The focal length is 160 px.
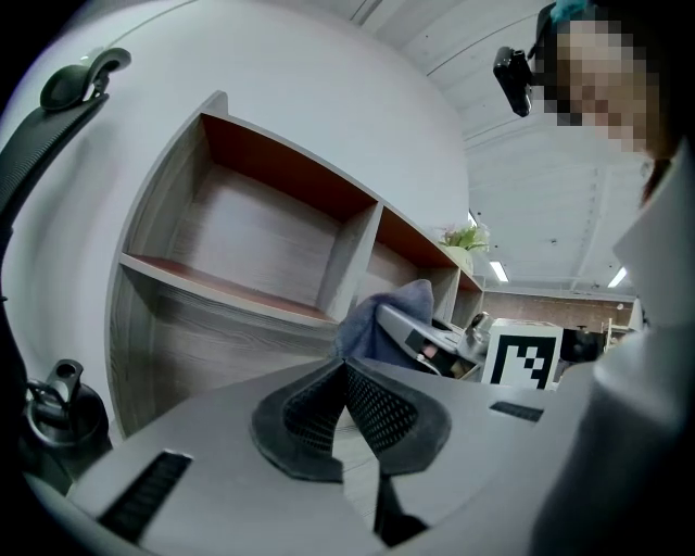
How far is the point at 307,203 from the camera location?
323 millimetres

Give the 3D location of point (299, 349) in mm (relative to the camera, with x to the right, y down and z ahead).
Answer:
(-99, 152, 326)

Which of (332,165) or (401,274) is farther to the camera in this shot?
(401,274)

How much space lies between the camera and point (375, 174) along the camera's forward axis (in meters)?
0.41

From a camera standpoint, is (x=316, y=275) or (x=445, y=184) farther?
(x=445, y=184)

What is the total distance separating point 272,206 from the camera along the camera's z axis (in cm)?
29.3

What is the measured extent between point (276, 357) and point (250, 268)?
187 millimetres

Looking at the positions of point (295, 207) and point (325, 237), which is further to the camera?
point (325, 237)

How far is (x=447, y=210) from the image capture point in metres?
0.61

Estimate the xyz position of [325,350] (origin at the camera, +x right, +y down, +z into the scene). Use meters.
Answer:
(-0.047, 0.165, 0.355)

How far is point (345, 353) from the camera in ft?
0.59

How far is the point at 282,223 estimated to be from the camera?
306 mm

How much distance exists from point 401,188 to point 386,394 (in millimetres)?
544

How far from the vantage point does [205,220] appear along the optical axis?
234mm

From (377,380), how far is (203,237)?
1.108 ft

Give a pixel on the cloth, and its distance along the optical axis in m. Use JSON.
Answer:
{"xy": [362, 333], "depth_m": 0.191}

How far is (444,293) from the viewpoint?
41.4cm

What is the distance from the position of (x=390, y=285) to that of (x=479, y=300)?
1.321 ft
